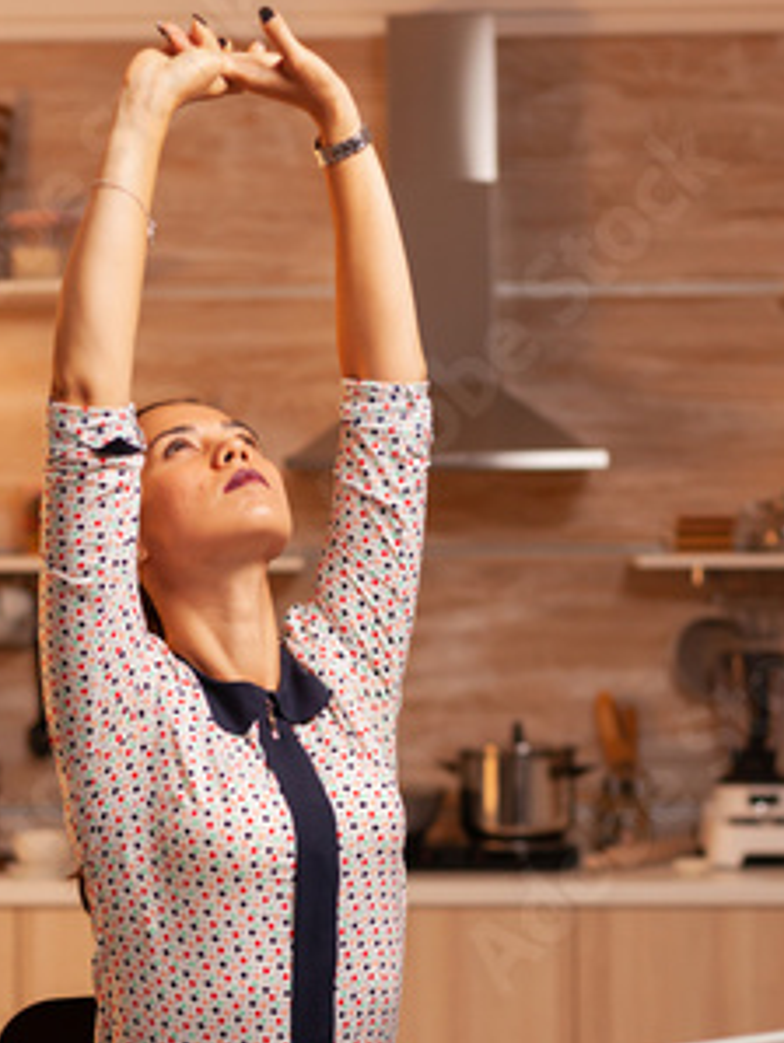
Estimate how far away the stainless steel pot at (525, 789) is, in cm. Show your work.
Opposite edges: (444, 766), (589, 766)
Real size ~ 27.3 cm
Size in pixels = 589 - 444 = 145 px
Focal length ~ 2050 px
Depth = focal length * real size / size in pixels = 2050 * 27.3 / 145 = 386.0 cm
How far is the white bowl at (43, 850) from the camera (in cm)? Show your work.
Opposite edges: (12, 854), (71, 854)
Real size ~ 11.1 cm
Size in pixels = 71 - 12 = 59 px
Depth = focal length * real size / size in pixels = 2050 * 11.1 / 59 = 385.7 cm
